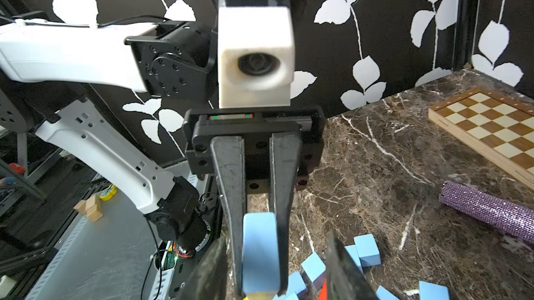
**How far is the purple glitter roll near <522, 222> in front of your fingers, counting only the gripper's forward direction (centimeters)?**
About 14cm, forward only.

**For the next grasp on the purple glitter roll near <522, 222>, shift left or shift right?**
The answer is right.

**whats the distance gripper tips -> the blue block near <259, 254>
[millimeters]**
Estimated at 15mm.

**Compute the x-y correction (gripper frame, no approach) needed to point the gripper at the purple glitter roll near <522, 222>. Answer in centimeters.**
Shift 32cm right and 15cm down.

